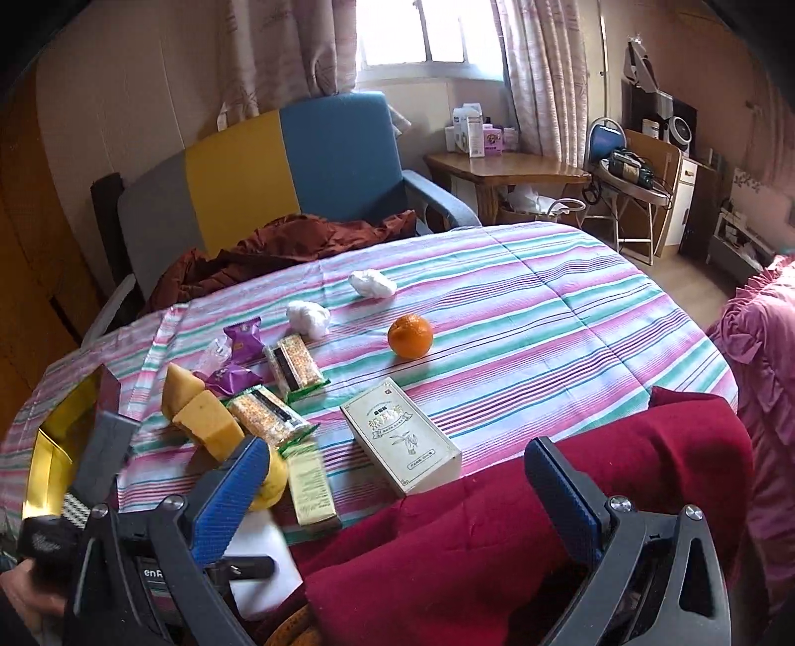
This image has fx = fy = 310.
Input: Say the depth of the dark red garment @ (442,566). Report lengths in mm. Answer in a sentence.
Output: The depth of the dark red garment @ (442,566) is 109 mm.
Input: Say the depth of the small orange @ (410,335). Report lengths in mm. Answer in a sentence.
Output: The depth of the small orange @ (410,335) is 324 mm.
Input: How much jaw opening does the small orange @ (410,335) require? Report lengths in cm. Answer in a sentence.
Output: For the small orange @ (410,335), the width is 4.9 cm.
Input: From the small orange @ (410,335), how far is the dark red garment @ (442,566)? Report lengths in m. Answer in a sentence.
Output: The Euclidean distance from the small orange @ (410,335) to the dark red garment @ (442,566) measures 0.242 m.
